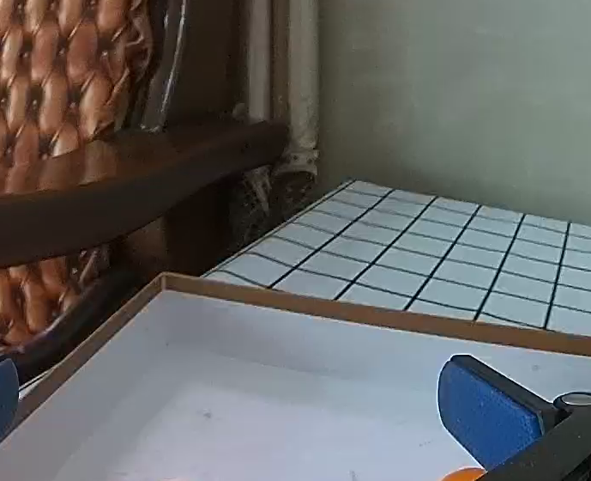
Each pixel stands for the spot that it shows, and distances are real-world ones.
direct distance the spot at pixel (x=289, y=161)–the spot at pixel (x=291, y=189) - 36 mm
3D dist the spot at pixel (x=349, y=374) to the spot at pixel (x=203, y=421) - 82 mm
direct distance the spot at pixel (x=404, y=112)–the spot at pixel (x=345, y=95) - 72 mm
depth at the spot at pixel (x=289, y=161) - 721 mm
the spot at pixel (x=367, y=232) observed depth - 561 mm
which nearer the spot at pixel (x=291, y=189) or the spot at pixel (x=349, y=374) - The spot at pixel (x=349, y=374)
